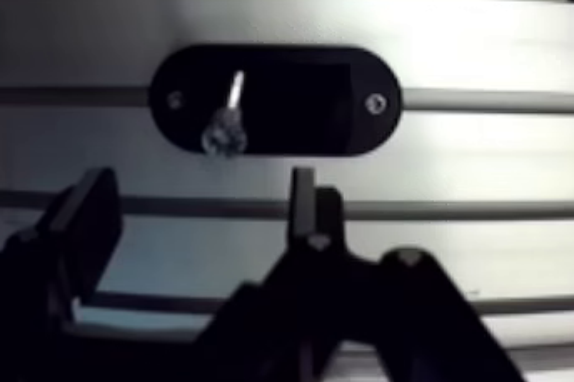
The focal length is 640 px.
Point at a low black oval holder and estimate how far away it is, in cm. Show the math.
Position in the image: (321, 90)
Endpoints: (149, 100), (402, 100)
Size in the image = 402 - 149 = 253 px
Real size ≈ 10.5 cm
Distance from the camera = focal length · real size / size in the image = 640 · 10.5 / 253 = 26.6 cm
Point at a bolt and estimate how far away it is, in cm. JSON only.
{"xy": [376, 102], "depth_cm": 26.0}
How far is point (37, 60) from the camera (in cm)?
26.5
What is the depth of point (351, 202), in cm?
28.6
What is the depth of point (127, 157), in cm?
27.5
